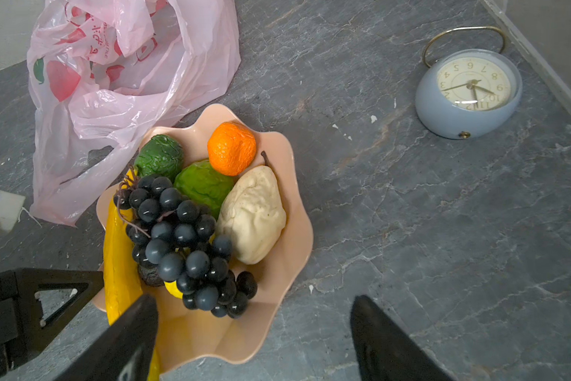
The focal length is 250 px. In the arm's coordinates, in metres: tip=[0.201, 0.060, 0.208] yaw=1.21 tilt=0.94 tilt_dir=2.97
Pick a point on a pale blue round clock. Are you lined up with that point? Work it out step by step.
Pale blue round clock: at (468, 94)
Spot straight below the gripper: (302, 294)
Offset right in the image ≈ 0.189 m
Offset up in the image ≈ 0.171 m
Image right, in the arm's axes = (cos(yaw), sin(yaw)) = (cos(1.21), sin(1.21)) = (0.353, 0.936)
Image up, in the arm's axes = (-sin(yaw), cos(yaw)) = (-0.936, 0.353)
Move = offset right · image right + offset up · image up = 0.189 · (0.353, 0.936) + 0.171 · (-0.936, 0.353) = (-0.093, 0.237) m
Target = tip + move = (0.201, 0.060) + (-0.093, 0.237) = (0.108, 0.297) m
Distance to move = √((-0.093)² + 0.237²) = 0.255 m
Lined up (within 0.02 m)? 0.255 ≥ 0.02, so no
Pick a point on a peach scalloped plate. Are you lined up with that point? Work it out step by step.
Peach scalloped plate: at (221, 340)
Spot straight below the gripper: (302, 294)
Offset right in the image ≈ -0.072 m
Offset up in the image ≈ -0.034 m
Image right, in the arm's axes = (cos(yaw), sin(yaw)) = (cos(1.21), sin(1.21)) = (0.353, 0.936)
Image up, in the arm's axes = (-sin(yaw), cos(yaw)) = (-0.936, 0.353)
Move = offset right · image right + offset up · image up = -0.072 · (0.353, 0.936) + (-0.034) · (-0.936, 0.353) = (0.006, -0.079) m
Target = tip + move = (0.201, 0.060) + (0.006, -0.079) = (0.207, -0.019) m
Distance to move = √(0.006² + (-0.079)²) = 0.079 m
Lined up (within 0.02 m)? 0.079 ≥ 0.02, so no
